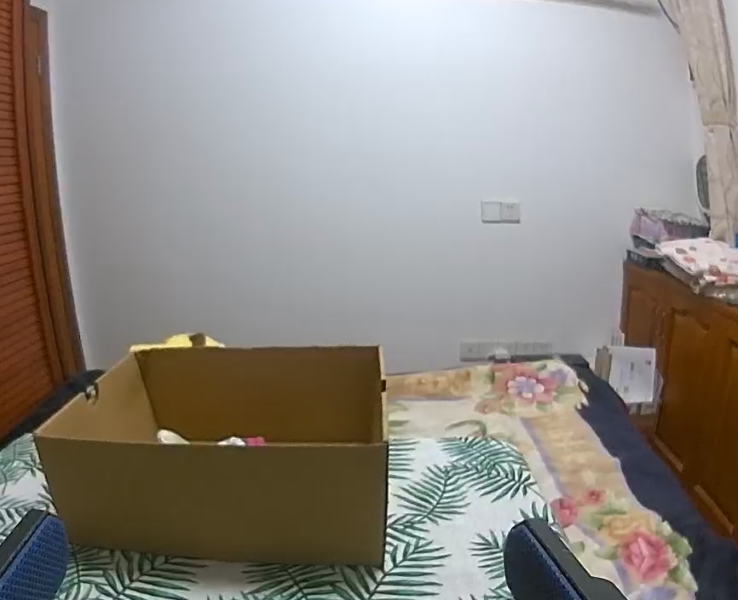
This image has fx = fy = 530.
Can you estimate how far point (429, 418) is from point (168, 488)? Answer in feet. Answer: 3.2
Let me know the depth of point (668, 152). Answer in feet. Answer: 6.9
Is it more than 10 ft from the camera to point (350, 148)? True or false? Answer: false
